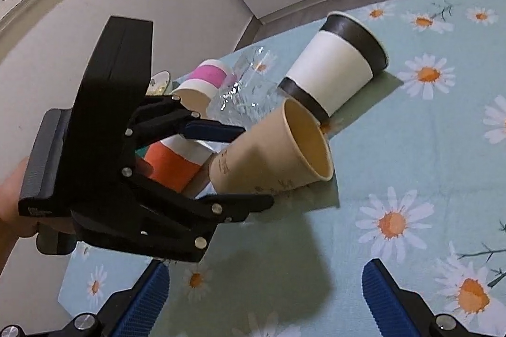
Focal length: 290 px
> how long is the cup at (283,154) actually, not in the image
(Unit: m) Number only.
0.098
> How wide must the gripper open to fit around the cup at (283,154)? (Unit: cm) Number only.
5.7
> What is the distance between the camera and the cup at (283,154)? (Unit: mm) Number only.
199
